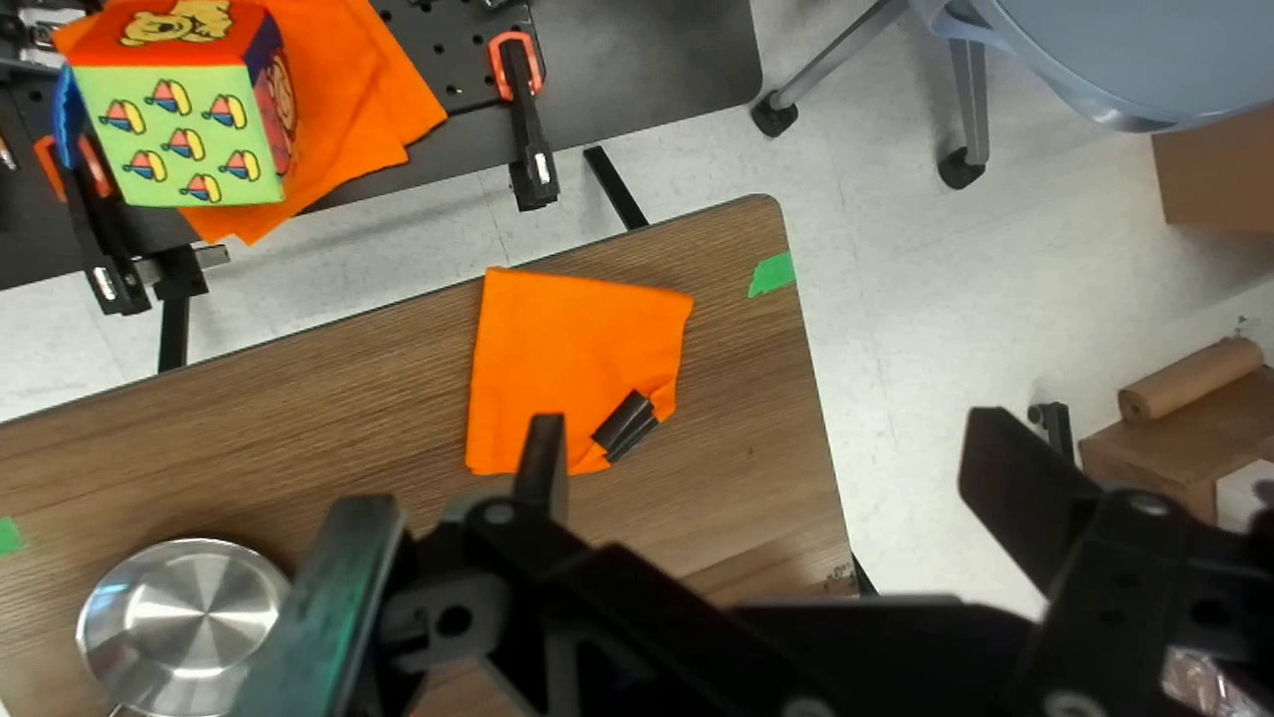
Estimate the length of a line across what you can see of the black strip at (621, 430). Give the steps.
Physical size ≈ 5.1 cm
Endpoints: (603, 449), (650, 402)
Apparent size = √((650 - 603)² + (449 - 402)²) = 66 px
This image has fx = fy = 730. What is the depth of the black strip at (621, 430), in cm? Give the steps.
Depth = focal length · physical size / apparent size = 730 · 5.1 / 66 = 56.4 cm
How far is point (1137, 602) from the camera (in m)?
0.089
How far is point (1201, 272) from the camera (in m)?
1.550
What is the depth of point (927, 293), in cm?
139.9
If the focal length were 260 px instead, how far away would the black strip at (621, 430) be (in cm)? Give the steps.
Depth = focal length · physical size / apparent size = 260 · 5.1 / 66 = 20.1 cm
